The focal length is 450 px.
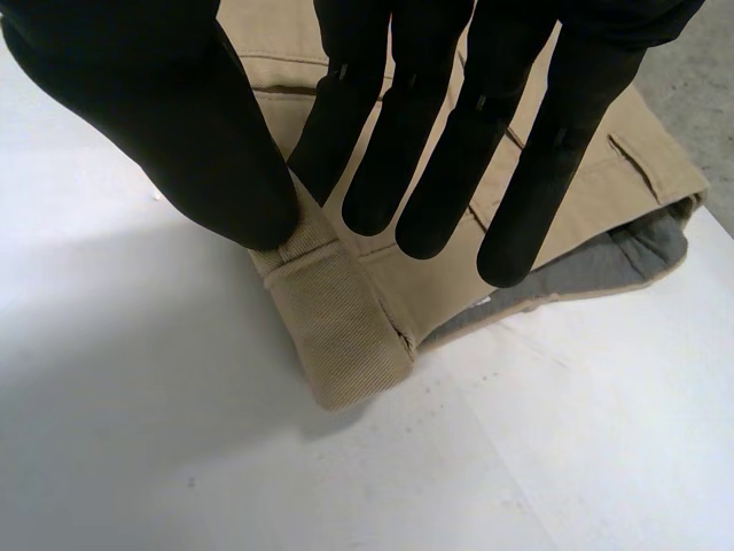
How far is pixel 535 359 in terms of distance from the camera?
0.208 m

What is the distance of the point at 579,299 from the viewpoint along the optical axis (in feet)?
0.840

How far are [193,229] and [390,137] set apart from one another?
7.2 cm

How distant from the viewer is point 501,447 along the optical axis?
0.172 metres

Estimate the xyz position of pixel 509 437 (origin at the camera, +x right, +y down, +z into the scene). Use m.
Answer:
(0.057, 0.065, 0.176)

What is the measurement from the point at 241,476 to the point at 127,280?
6.7cm

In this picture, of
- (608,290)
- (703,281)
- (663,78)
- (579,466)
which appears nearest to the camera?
(579,466)

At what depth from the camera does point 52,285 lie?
0.413ft

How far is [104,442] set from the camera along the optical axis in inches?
4.52

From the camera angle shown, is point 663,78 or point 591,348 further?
point 663,78

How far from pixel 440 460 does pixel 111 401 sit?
0.346 ft

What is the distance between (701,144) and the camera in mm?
534

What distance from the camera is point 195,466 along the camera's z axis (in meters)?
0.121

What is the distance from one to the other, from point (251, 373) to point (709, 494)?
0.235m

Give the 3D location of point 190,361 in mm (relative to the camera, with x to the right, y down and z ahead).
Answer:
(-51, 26, 133)

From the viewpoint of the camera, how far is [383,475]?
143mm

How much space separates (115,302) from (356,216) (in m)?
0.075

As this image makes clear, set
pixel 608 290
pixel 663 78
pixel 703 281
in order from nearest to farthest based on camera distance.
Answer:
pixel 608 290
pixel 703 281
pixel 663 78

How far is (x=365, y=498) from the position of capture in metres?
0.136

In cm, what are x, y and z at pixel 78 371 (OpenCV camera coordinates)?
(-7.5, 2.6, 11.9)

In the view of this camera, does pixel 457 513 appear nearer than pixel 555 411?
Yes

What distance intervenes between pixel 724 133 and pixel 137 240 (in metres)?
0.631

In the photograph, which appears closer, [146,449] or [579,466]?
[146,449]
